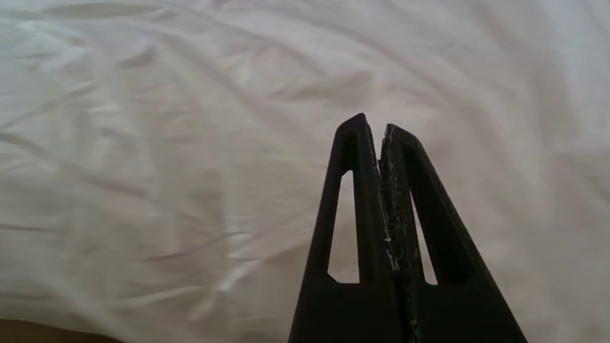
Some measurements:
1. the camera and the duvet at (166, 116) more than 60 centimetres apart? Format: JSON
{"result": false}
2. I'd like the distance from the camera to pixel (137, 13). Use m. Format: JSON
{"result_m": 0.441}
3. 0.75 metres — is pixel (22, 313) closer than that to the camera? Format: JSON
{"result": true}
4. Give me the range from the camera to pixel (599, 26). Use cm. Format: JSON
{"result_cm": 38.1}
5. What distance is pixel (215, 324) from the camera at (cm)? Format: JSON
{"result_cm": 40.2}
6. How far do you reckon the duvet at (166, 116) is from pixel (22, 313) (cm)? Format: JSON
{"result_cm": 19.4}
